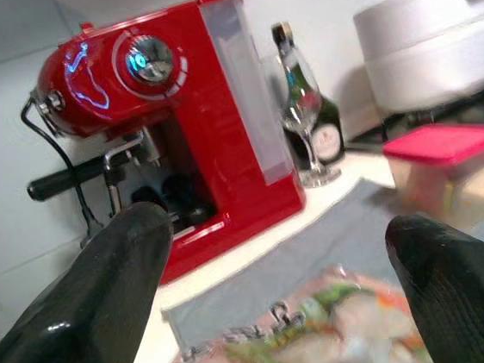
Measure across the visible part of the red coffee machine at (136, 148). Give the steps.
Real span ≈ 27.9 cm
Edge pixels: (60, 174), (273, 103)
Span in pixels = √((273 − 60)² + (174 − 103)²) = 225 px
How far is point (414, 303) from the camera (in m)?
0.086
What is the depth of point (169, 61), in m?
0.364
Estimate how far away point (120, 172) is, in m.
0.439
